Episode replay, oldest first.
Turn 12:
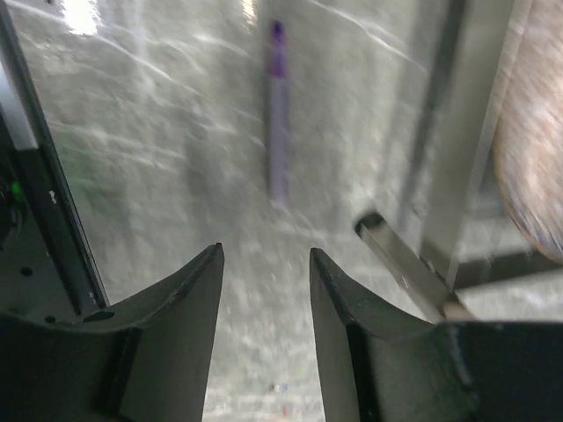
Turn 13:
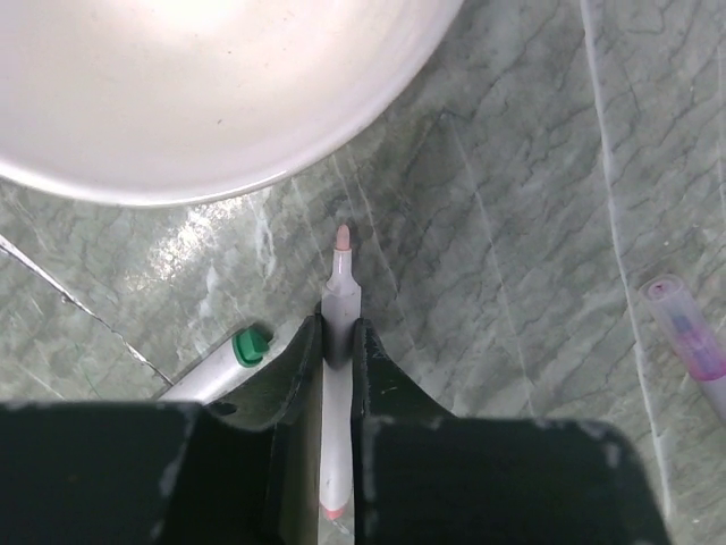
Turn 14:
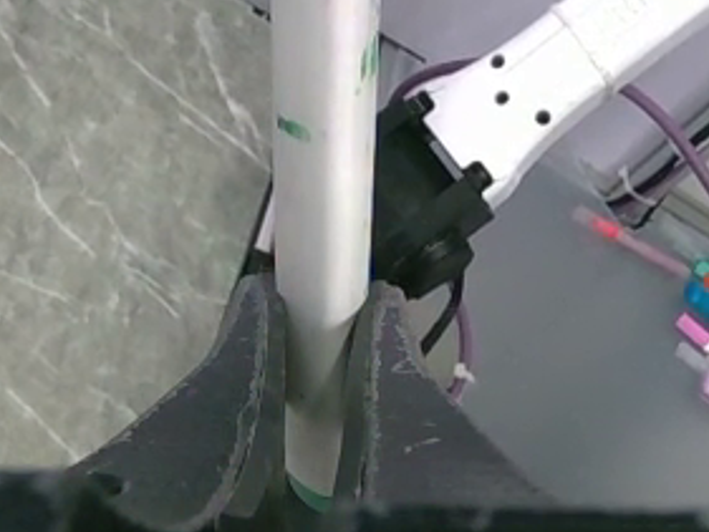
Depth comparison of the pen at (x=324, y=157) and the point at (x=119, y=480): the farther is the pen at (x=324, y=157).
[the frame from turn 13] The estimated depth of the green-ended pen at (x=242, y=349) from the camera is 0.15 m.
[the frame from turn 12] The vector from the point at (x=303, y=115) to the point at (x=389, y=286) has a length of 0.18 m.
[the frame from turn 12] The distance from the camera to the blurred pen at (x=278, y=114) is 0.20 m.
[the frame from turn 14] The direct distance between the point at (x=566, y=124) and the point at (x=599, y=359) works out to 0.27 m.
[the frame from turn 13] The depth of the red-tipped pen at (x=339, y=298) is 0.14 m.
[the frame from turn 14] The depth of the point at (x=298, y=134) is 0.11 m.
